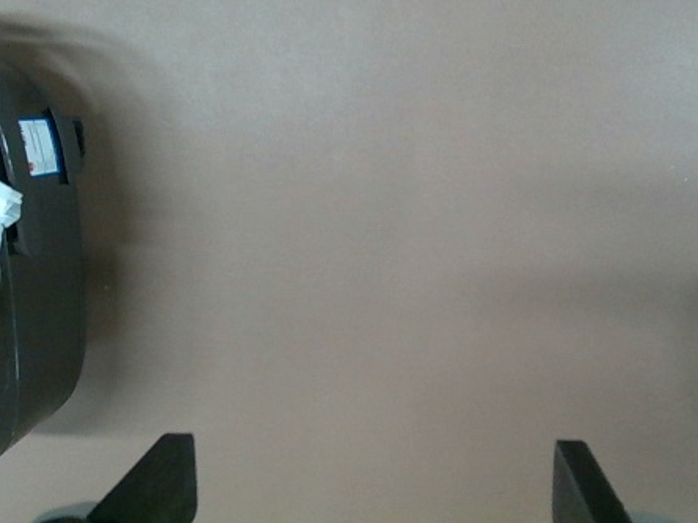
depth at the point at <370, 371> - 62cm.
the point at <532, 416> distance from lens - 60cm.
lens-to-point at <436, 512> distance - 64cm.
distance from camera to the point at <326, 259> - 60cm.
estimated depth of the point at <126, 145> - 60cm.
